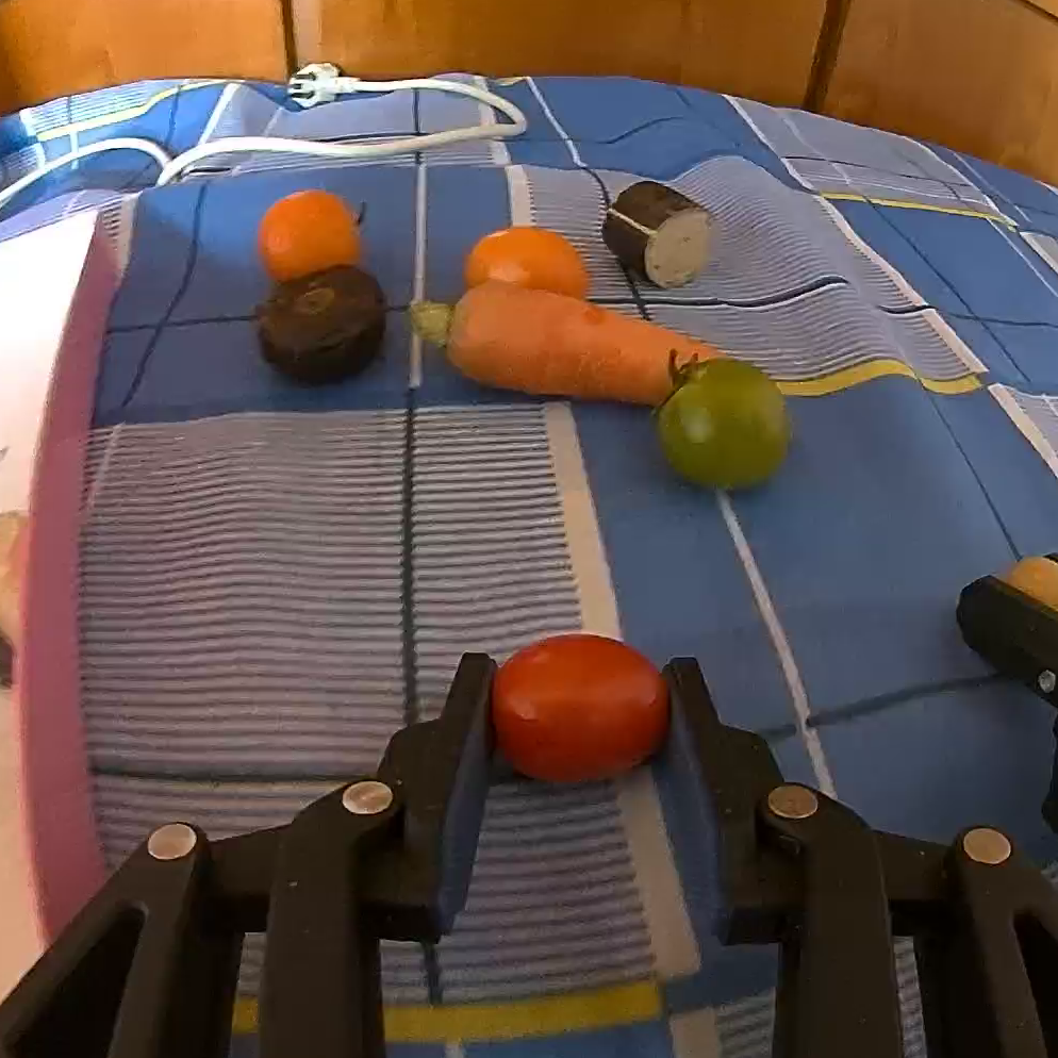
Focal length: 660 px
If x runs from the photo's left edge rightward, is the green tomato near column 723, row 424's x minus the carrot's x positive?
Answer:
yes
Suppose the carrot and the green tomato near column 723, row 424 switched positions. On which side of the carrot would the green tomato near column 723, row 424 then be, left or right?
Answer:
left
If the camera's view of one object were obstructed by the other after lining them up, which would be getting obstructed, the red tomato near column 579, row 706 or the carrot?
Answer:
the carrot
In a depth visualization where nearer surfaces are drawn brighter, which would appear brighter, the carrot or the red tomato near column 579, row 706?
Answer:
the red tomato
